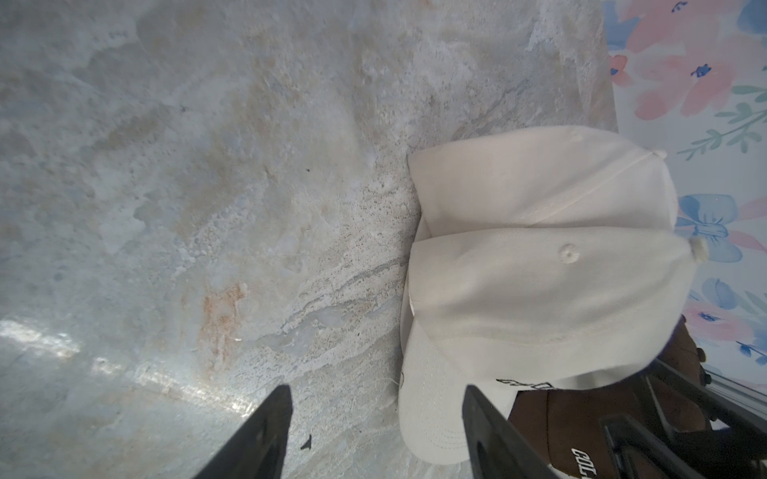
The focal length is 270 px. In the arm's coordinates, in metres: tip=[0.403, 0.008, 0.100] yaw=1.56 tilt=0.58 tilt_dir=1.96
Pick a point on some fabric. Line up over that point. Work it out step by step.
Fabric: at (552, 268)
Going straight down, the gripper lands at: (307, 299)
Offset right in the picture ≈ 0.105 m
Offset up in the picture ≈ 0.025 m
Picture right, in the arm's axes = (cos(yaw), sin(yaw)) = (cos(1.56), sin(1.56)) = (0.011, 1.000)
Picture up, in the arm's axes = (-sin(yaw), cos(yaw)) = (-1.000, 0.011)
Move = offset right × picture right + offset up × picture up = 0.105 × (0.011, 1.000) + 0.025 × (-1.000, 0.011) = (-0.024, 0.105) m
New position = tip + move = (0.403, 0.008) + (-0.024, 0.105) = (0.379, 0.113) m
Distance to move = √((-0.024)² + 0.105²) = 0.108 m
Lined up to begin with (within 0.02 m)? 0.108 ≥ 0.02, so no
